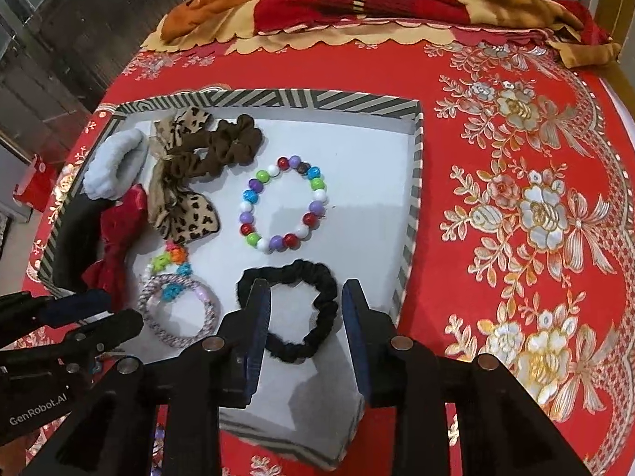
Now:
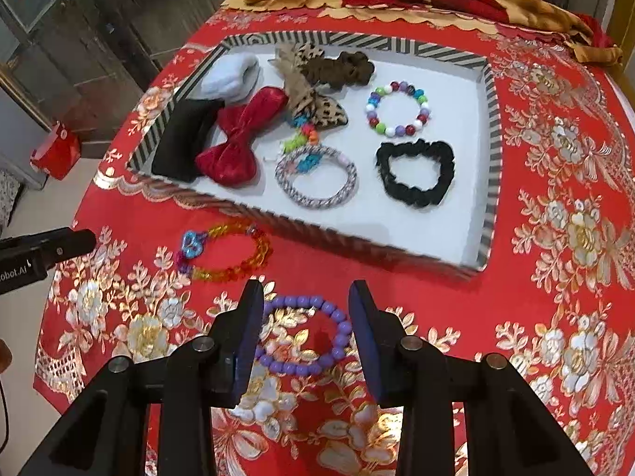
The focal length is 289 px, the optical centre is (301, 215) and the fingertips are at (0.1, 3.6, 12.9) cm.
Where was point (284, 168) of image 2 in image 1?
[149, 295]
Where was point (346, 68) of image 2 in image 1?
[218, 150]
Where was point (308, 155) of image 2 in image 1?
[168, 284]
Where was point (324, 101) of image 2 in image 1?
[193, 200]
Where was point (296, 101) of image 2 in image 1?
[155, 212]
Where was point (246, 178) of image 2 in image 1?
[115, 309]
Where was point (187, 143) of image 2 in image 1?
[74, 255]
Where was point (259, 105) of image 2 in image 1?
[126, 214]
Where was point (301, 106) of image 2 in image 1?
[159, 220]
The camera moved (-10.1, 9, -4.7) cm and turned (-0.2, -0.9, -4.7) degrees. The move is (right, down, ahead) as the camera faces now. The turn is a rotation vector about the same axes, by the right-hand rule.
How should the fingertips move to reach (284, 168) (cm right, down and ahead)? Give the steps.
Match in image 1: (149, 295)
Lens distortion: too large to triangulate
Estimated depth: about 23.8 cm
Right of the camera = (x - centre x) * depth / focal length = (284 - 301) * 23.8 / 289 = -1.4 cm
Down from the camera = (y - centre y) * depth / focal length = (168 - 215) * 23.8 / 289 = -3.9 cm
Offset = (right, down, depth) - fingertips = (-1.4, -3.9, 23.8) - (0.1, 3.6, 12.9) = (-1.5, -7.5, 10.9) cm
Between the fingers? no
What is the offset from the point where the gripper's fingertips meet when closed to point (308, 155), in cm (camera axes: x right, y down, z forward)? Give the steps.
Match in image 1: (168, 284)
Lens distortion: too large to triangulate
Estimated depth: about 23.8 cm
Right of the camera: about 0.5 cm
Down from the camera: about -5.1 cm
Offset = (right, down, depth) - fingertips = (0.5, -5.1, 23.8) - (0.1, 3.6, 12.9) = (0.4, -8.7, 10.9) cm
Between the fingers? no
